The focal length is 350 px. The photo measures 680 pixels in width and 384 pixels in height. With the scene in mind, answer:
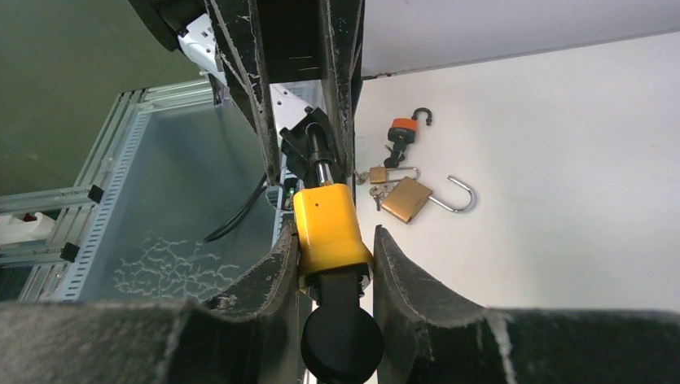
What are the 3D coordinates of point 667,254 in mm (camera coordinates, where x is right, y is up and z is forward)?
(409, -78, 430)

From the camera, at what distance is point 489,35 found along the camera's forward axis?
68.9cm

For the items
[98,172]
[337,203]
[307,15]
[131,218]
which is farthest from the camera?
[98,172]

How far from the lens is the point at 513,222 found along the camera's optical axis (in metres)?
0.492

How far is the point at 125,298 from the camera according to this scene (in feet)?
1.822

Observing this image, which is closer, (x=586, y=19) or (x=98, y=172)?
(x=586, y=19)

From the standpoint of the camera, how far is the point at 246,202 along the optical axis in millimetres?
598

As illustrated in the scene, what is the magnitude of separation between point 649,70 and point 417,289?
29.38 inches

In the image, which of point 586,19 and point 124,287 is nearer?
point 124,287

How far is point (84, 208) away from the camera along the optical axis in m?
0.681

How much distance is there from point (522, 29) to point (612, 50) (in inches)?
6.22

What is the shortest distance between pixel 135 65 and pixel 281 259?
1772 mm

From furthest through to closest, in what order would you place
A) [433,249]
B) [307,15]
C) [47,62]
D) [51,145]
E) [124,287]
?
[51,145] > [47,62] > [124,287] > [433,249] > [307,15]

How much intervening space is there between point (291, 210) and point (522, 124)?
40.7 cm

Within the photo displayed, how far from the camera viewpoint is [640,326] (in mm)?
32

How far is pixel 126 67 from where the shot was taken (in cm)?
154.0

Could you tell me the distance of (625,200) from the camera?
475mm

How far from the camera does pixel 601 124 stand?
545 mm

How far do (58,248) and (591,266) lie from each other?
847 millimetres

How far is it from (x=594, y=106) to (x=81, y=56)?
1818 mm

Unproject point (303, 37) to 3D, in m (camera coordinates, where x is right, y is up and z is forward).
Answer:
(-0.020, 0.083, 0.188)

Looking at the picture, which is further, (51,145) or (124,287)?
(51,145)

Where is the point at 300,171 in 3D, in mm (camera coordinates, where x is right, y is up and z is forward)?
(-55, 29, 499)
